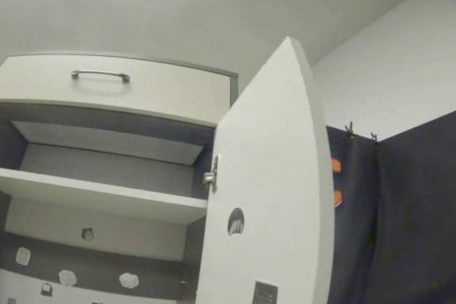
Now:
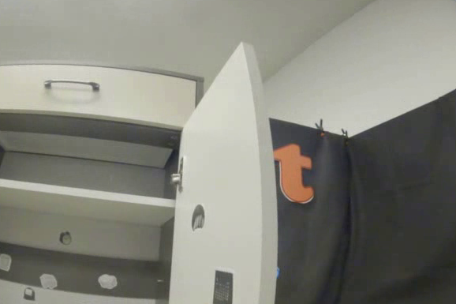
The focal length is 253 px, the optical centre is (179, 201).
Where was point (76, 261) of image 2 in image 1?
[98, 258]
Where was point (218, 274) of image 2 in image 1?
[259, 286]
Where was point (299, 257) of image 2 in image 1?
hidden
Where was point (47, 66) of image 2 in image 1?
[75, 57]
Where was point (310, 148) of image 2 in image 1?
[339, 151]
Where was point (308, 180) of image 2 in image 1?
[336, 183]
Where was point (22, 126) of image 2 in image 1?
[47, 118]
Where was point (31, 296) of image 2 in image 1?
[48, 292]
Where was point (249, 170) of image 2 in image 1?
[303, 174]
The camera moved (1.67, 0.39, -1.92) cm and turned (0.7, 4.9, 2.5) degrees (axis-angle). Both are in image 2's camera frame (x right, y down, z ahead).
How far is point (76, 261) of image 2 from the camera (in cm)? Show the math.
In image 1: (98, 258)
Lens distortion: too large to triangulate
Depth by eye ≈ 57.5 cm
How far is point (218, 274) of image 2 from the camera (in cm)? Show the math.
In image 1: (259, 286)
Lens distortion: too large to triangulate
Depth by eye ≈ 20.7 cm
